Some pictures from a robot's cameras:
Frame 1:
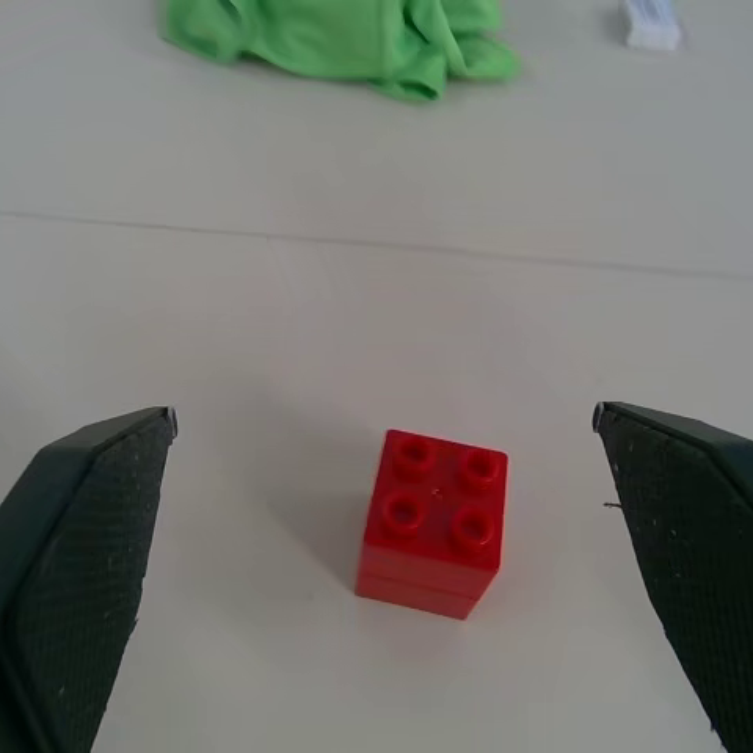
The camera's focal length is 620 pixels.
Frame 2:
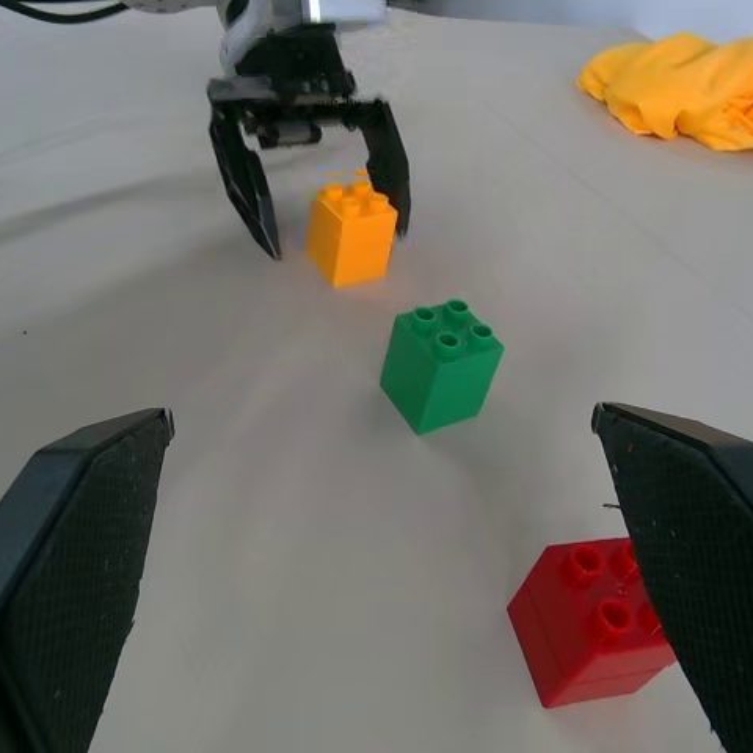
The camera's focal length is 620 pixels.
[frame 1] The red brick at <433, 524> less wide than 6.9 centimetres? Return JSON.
{"answer": true}
